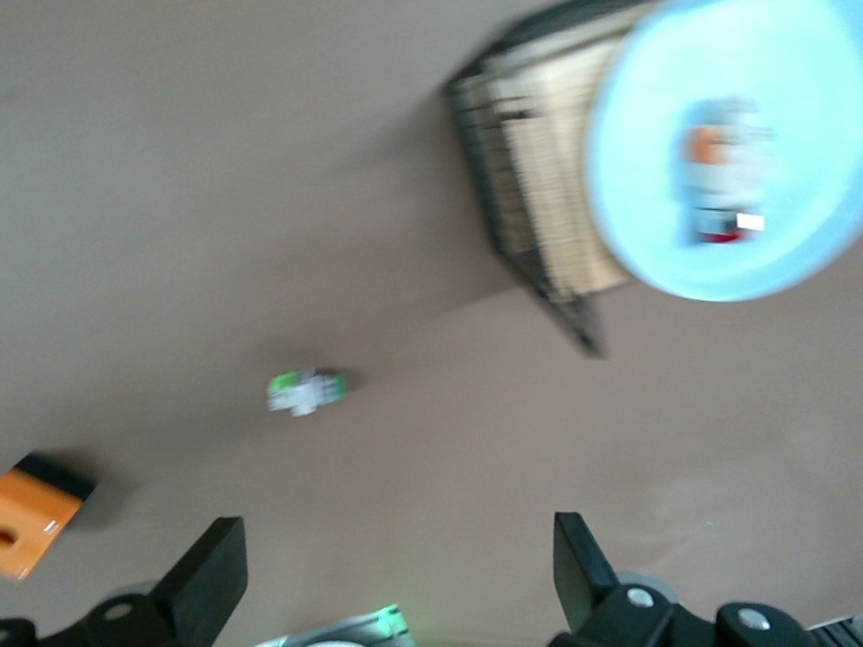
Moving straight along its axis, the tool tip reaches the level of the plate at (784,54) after 15.3 cm.
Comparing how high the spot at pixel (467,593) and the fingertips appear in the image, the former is lower.
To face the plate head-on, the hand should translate 21.0 cm right and 20.8 cm up.
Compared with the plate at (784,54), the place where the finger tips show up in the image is lower.
